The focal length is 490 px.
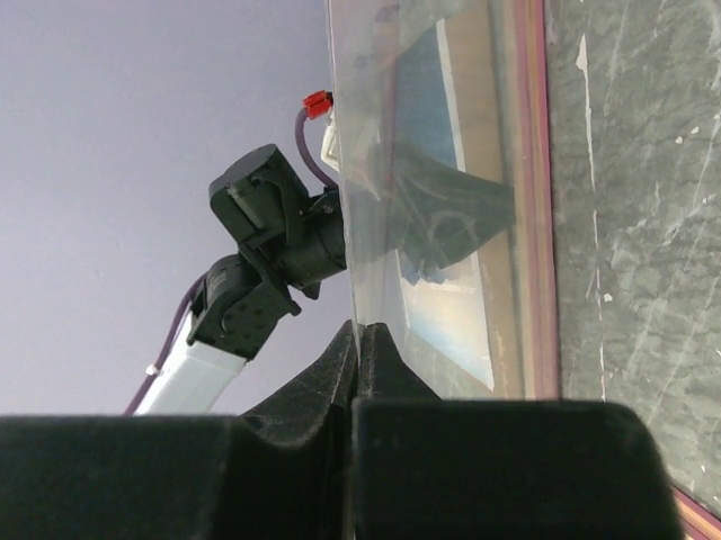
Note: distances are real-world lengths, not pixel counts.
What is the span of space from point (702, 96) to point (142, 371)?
80.7cm

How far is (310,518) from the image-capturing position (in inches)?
2.31

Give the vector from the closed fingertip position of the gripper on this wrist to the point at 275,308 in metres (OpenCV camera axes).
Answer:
(-0.072, 0.014, 0.261)

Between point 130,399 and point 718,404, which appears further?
point 130,399

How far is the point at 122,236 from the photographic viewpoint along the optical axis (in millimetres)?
749

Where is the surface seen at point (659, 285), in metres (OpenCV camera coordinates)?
(0.184, 0.009, 0.289)

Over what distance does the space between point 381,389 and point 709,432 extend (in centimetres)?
28.7

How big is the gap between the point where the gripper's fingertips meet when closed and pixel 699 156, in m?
0.214

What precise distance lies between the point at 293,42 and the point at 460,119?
1.540 ft

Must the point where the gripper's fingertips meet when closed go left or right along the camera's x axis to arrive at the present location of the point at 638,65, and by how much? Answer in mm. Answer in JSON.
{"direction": "right", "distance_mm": 157}

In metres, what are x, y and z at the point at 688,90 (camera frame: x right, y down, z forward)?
(0.170, -0.093, 0.242)

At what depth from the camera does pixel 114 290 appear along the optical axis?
76.4 centimetres

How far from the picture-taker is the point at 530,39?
34.5 centimetres

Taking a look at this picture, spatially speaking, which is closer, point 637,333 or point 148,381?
point 637,333

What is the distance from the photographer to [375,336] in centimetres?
12.0

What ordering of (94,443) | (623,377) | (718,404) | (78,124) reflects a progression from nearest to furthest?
(94,443), (718,404), (623,377), (78,124)

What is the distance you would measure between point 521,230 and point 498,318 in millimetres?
84

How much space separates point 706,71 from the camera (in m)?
0.231

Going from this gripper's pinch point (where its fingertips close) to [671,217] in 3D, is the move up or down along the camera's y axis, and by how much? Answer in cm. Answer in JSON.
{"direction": "up", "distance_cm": 4.8}

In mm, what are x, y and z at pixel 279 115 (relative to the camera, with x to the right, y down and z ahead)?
(-124, -240, 764)

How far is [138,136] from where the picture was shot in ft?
2.382

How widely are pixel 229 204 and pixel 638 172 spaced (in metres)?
0.284

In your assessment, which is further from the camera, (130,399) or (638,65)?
(130,399)

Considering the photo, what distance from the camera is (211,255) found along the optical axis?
2.565 ft

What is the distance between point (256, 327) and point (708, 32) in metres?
0.359

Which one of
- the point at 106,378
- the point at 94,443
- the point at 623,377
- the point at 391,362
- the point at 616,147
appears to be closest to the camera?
the point at 94,443

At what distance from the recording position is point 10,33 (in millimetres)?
670
